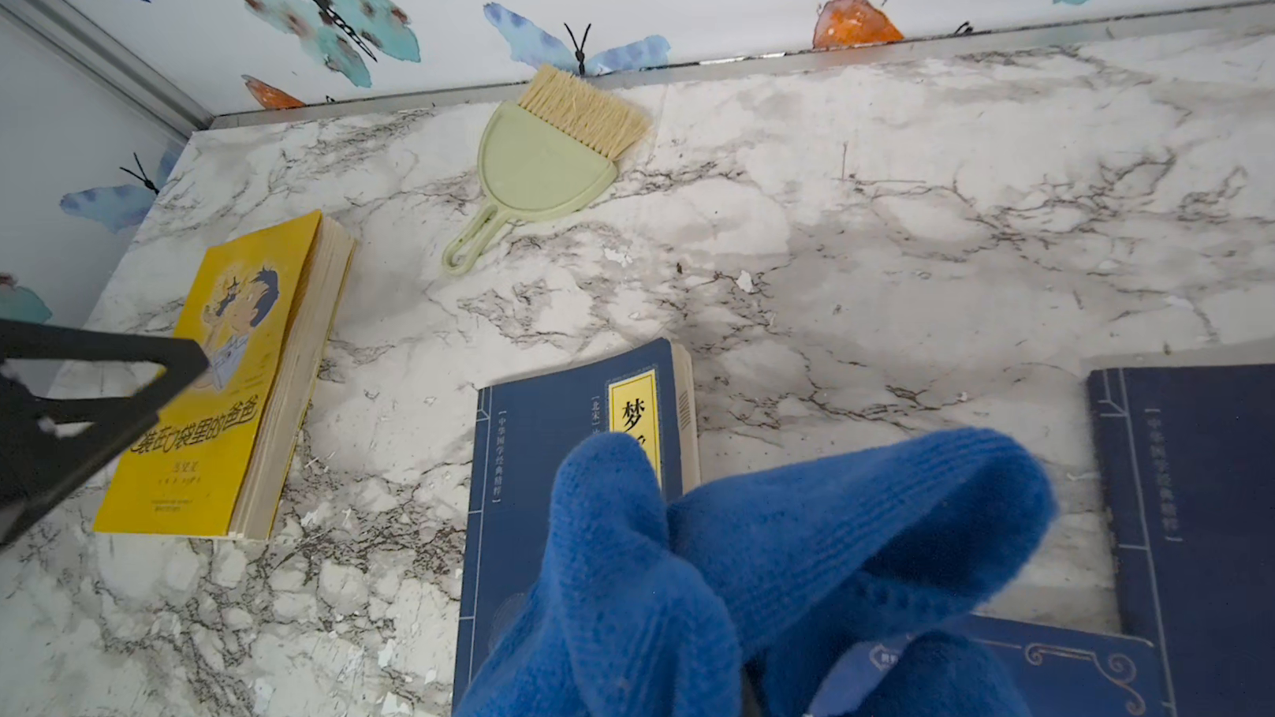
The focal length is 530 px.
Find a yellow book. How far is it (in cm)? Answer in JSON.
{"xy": [201, 473], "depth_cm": 33.6}
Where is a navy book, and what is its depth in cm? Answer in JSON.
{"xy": [1262, 461], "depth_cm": 19.7}
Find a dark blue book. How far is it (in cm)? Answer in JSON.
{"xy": [631, 391], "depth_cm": 27.1}
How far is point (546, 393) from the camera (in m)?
0.29
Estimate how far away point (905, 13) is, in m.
0.34
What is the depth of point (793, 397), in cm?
26.9
